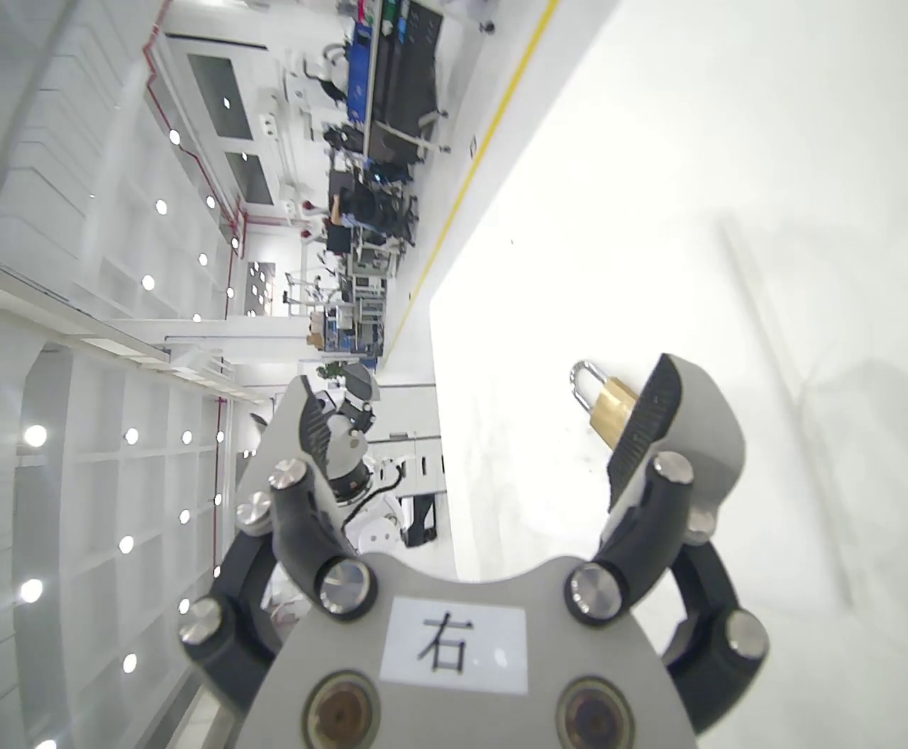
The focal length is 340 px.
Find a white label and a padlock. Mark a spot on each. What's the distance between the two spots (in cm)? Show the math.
White label: at (436, 643), depth ≈ 5.1 cm
Padlock: at (616, 401), depth ≈ 23.7 cm
Difference across the image ≈ 11.7 cm
Depth difference = 23.7 − 5.1 = 18.6 cm
Distance = √(difference across the image² + depth difference²) = √(11.7² + 18.6²) = 22.0 cm
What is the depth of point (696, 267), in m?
0.185
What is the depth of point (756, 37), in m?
0.145
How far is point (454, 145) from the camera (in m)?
2.785
